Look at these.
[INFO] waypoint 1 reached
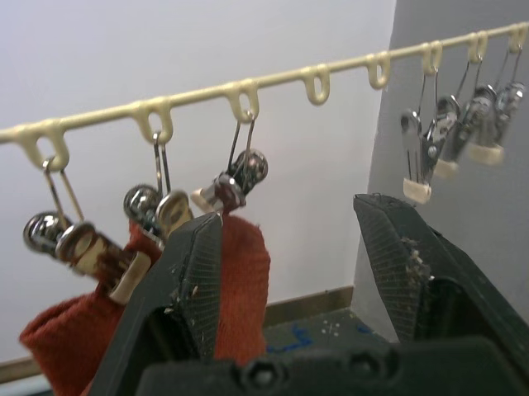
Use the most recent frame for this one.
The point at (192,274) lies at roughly 7.2cm from the camera.
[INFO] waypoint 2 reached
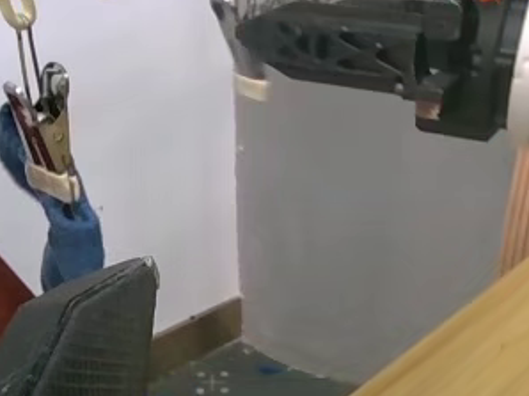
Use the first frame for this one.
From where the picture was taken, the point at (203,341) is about 7.2cm away.
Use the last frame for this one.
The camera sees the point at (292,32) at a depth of 25.1cm.
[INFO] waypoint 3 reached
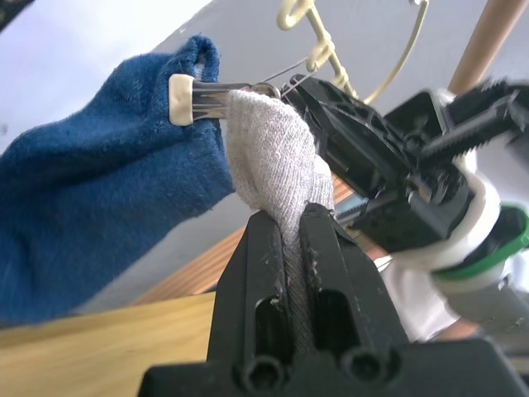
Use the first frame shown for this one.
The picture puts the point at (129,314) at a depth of 6.4cm.
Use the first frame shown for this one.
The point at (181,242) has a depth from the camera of 8.1cm.
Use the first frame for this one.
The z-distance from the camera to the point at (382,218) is 8.2cm.
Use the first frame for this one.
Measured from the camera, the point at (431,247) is 7.0cm away.
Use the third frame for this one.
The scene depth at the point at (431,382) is 4.4cm.
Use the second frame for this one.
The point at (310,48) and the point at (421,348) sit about 26.0cm from each other.
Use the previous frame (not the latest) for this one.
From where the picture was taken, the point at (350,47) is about 24.3cm away.
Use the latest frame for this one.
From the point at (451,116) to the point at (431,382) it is 14.9cm.
